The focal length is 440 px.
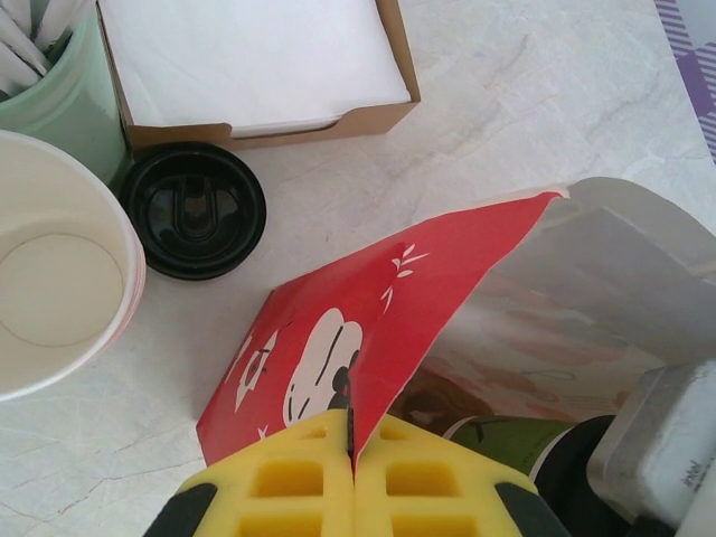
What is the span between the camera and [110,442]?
0.908 ft

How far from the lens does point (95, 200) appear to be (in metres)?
0.165

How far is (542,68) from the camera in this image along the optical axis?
0.464 m

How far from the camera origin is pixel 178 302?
11.91 inches

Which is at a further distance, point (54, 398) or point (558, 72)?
point (558, 72)

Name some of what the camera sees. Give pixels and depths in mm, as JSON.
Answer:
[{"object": "red paper bag", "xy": [369, 302], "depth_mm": 118}]

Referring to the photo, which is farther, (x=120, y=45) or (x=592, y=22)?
(x=592, y=22)

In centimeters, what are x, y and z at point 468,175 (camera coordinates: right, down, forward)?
(10.9, -8.8, 40.9)

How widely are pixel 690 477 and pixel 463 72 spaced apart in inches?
16.08

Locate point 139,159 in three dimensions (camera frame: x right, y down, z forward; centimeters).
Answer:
(-14.0, -7.3, 28.8)

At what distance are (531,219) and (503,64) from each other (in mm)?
427

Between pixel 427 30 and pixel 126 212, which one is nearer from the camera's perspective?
pixel 126 212

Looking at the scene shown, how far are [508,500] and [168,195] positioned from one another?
28.5cm

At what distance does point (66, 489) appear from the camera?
265 millimetres

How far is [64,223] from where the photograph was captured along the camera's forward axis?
8.76 inches

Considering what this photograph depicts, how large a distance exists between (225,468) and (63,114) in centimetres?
16.9

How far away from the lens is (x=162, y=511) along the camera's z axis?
0.058 metres

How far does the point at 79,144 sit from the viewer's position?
8.01 inches
